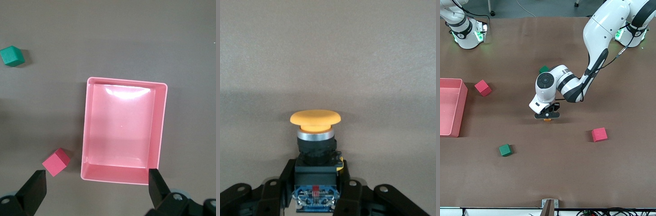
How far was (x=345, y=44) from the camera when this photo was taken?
144 millimetres

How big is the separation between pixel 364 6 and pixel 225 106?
14.3cm

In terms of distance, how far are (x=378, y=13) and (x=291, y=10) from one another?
0.070m

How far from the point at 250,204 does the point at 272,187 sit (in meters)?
0.015

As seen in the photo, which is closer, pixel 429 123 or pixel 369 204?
pixel 369 204

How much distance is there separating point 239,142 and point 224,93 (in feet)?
0.145

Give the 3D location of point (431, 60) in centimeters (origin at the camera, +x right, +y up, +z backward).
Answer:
(8.7, 4.0, -14.6)

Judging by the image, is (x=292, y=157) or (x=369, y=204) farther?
(x=292, y=157)

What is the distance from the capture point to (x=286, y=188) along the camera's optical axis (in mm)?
124

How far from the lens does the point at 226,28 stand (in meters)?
0.142

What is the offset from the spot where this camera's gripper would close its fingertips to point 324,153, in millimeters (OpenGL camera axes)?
(8, 30, 34)

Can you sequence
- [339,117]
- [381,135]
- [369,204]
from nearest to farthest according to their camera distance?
[369,204] → [339,117] → [381,135]

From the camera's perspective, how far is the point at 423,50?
145mm

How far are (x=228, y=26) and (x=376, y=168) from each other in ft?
0.577

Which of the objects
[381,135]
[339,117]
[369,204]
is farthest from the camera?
[381,135]

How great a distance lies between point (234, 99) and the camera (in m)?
0.149

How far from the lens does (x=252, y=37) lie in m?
0.143

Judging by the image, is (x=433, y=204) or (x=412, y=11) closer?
(x=412, y=11)

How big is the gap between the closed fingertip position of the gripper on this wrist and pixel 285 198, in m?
0.046

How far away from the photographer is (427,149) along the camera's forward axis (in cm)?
15.6

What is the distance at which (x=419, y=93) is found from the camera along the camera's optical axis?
150 millimetres

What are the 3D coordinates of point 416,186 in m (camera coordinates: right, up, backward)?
(0.082, -0.073, -0.160)

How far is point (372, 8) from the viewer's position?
0.463 feet

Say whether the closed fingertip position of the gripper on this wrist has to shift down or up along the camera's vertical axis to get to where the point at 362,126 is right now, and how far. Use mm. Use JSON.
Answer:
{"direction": "up", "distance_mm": 48}

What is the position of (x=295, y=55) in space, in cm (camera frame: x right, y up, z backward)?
(-2.7, 4.3, -14.5)

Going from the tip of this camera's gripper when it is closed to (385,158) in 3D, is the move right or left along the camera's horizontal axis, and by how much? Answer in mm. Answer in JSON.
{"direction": "right", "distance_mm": 62}

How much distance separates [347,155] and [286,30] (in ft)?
0.388
